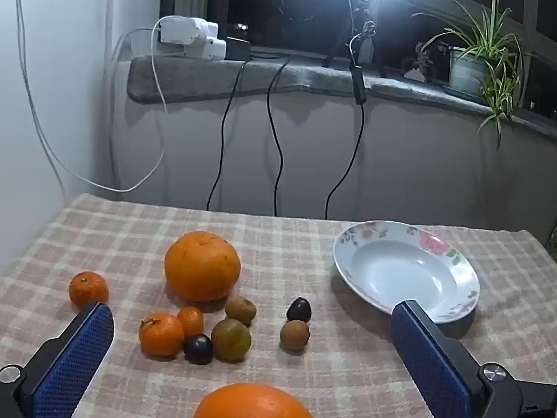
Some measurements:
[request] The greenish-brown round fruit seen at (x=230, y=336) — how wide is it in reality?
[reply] Approximately 3.2 centimeters.
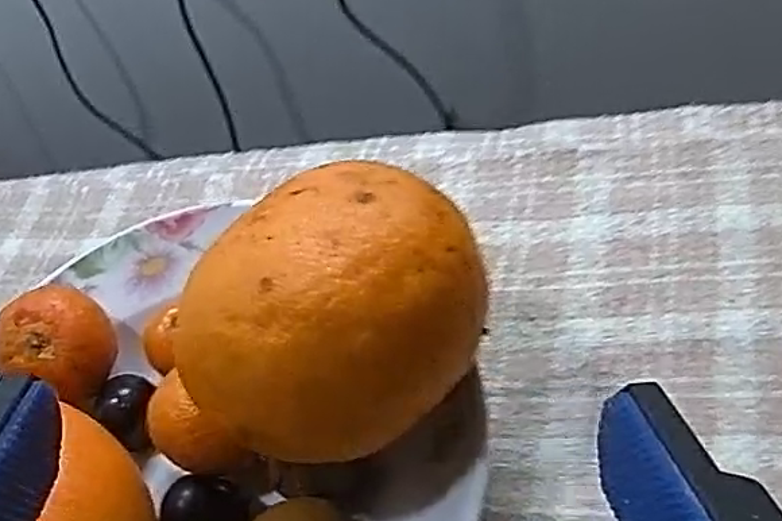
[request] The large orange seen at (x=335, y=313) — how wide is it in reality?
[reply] Approximately 6.7 centimeters.
